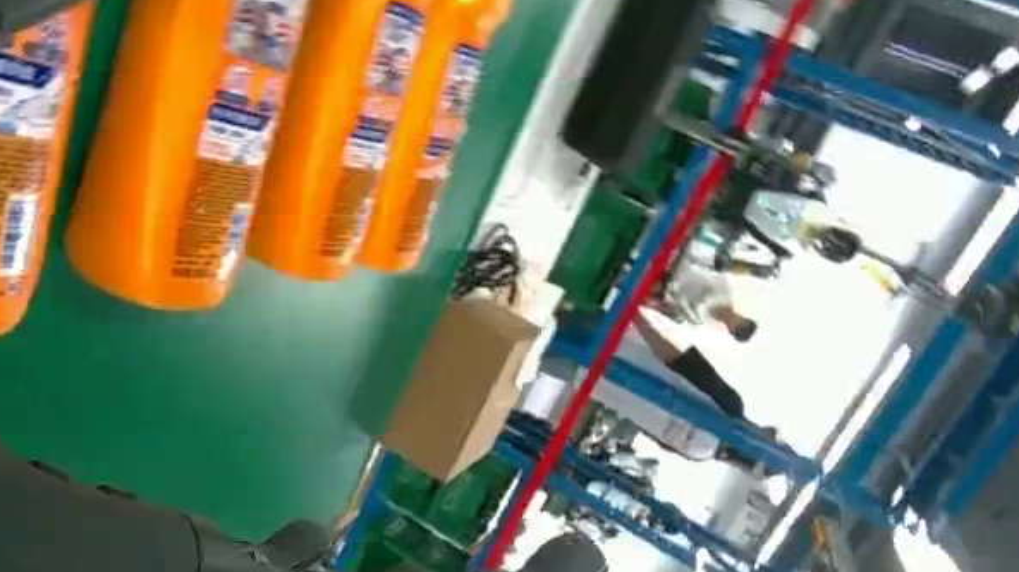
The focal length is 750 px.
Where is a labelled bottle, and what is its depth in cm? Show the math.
Pixel: (215, 18)
Edges: (107, 103), (269, 148)
Size in the image = √((269 − 107)² + (148 − 103)²) = 168 px
Actual size ≈ 7.9 cm
Depth = focal length × actual size ÷ size in the image = 750 × 7.9 ÷ 168 = 35.3 cm
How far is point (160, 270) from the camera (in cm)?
36.3
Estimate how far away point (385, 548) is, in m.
3.214
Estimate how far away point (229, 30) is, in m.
0.334
